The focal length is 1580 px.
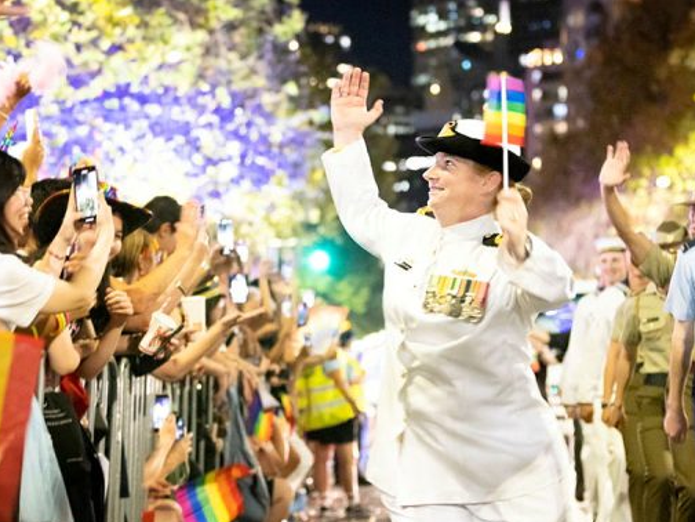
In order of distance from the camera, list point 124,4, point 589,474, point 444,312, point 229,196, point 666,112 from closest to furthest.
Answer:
1. point 444,312
2. point 589,474
3. point 124,4
4. point 229,196
5. point 666,112

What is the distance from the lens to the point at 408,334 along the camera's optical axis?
6714 mm

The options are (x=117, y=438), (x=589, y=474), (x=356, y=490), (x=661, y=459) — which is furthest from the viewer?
(x=356, y=490)

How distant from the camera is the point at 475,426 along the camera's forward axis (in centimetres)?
662

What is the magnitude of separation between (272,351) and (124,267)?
7847 millimetres

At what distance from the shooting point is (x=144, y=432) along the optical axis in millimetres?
9693

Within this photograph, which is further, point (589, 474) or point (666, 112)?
point (666, 112)

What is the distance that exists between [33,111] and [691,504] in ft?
15.7

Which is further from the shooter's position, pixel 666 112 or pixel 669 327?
pixel 666 112

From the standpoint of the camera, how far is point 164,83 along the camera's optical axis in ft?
100

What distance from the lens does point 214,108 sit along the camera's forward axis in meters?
33.2

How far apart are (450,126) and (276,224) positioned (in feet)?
103

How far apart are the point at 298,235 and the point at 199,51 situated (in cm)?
2020

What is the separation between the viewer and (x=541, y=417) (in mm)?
6764

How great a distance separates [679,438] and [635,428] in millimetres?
2739

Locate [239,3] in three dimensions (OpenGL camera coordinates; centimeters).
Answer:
(-232, 551, -3404)

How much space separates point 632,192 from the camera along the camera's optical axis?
2031 inches

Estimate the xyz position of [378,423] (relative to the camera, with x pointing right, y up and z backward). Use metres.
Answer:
(0.14, -0.71, -6.89)

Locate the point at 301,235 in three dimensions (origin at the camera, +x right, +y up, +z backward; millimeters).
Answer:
(-1591, 880, -54708)

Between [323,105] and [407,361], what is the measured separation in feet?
123

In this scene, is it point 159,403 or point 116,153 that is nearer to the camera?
point 159,403

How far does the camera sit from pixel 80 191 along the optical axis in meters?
6.93

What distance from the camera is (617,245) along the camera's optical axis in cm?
1548
